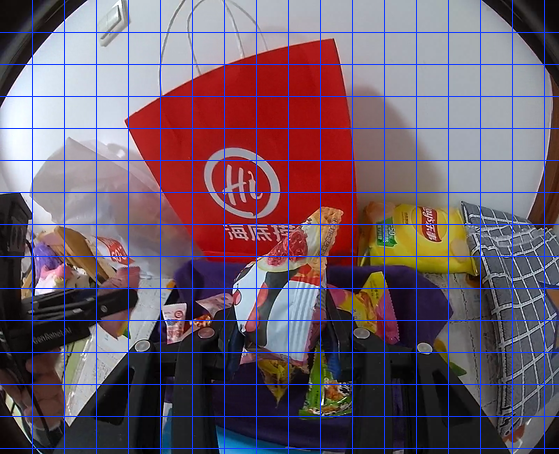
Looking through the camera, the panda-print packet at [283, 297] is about 8 centimetres away.
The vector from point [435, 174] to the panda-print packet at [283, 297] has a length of 33 centimetres.
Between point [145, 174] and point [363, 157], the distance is 35 centimetres.
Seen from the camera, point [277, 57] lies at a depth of 11 centimetres.
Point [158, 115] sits 16 centimetres from the camera.
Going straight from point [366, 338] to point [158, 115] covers 24 centimetres.
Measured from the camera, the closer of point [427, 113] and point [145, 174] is point [427, 113].
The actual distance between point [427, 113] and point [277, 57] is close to 23 centimetres.
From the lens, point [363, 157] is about 28 centimetres away.
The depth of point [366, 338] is 7 centimetres.
